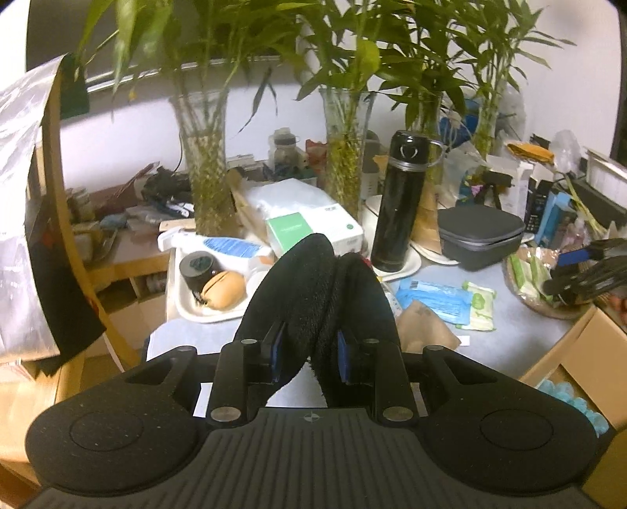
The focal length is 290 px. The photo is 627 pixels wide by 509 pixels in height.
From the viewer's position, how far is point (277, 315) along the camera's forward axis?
12.4 cm

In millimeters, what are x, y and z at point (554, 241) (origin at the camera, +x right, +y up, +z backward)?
(613, 45, -537)

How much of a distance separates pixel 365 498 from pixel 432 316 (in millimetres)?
372

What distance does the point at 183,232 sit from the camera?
0.526m

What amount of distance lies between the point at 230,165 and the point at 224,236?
1.477 ft

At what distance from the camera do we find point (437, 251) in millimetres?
532

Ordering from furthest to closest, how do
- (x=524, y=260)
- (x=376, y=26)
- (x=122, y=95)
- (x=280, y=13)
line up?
(x=122, y=95)
(x=524, y=260)
(x=376, y=26)
(x=280, y=13)

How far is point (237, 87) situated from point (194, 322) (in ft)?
2.649

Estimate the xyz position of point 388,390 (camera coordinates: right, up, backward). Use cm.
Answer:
(2.0, -3.4, -6.8)

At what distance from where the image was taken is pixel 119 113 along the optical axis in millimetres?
731

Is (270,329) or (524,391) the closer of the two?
(524,391)

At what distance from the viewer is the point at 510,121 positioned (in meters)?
1.007

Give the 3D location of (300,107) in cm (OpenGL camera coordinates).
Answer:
(-3.5, 54.1, -93.1)

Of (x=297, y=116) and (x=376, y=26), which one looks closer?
(x=376, y=26)

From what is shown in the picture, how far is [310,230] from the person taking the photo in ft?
1.432

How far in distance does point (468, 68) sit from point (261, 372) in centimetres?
132.5

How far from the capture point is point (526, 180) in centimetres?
56.2

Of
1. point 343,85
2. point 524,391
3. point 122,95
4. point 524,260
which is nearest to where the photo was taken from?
point 524,391

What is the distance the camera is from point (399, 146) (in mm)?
386

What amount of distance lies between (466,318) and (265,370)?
0.392 metres

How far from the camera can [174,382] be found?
0.070m

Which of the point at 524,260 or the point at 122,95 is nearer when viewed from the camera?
the point at 524,260

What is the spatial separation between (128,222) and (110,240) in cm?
10.9
